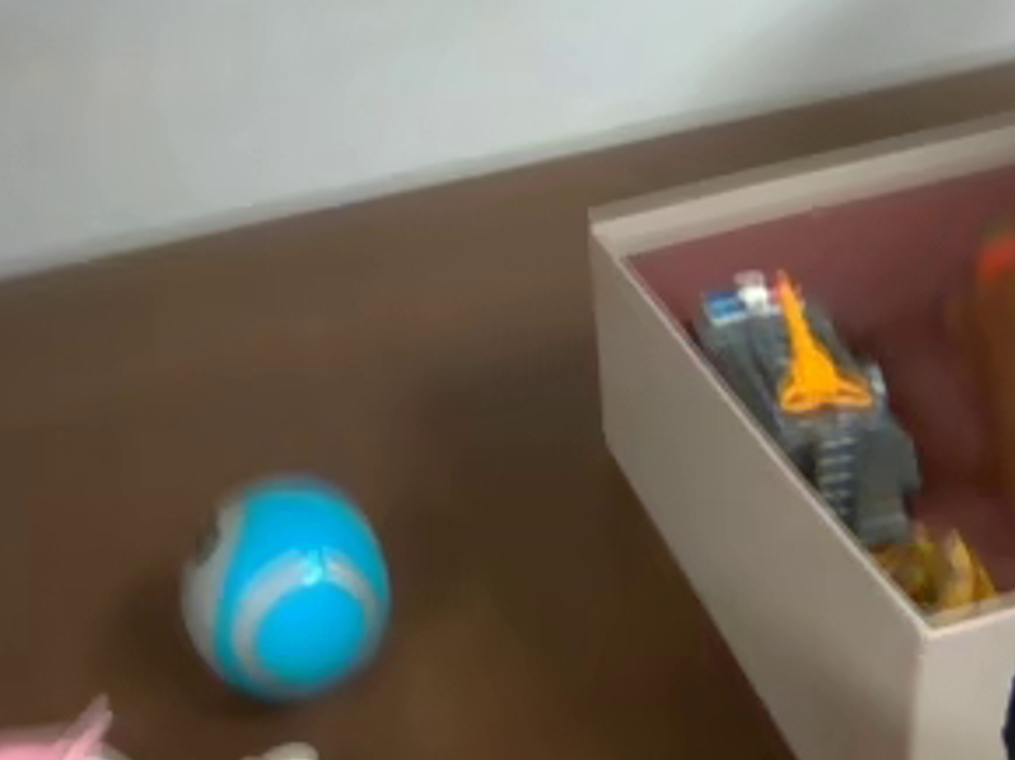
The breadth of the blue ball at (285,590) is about 5 centimetres.
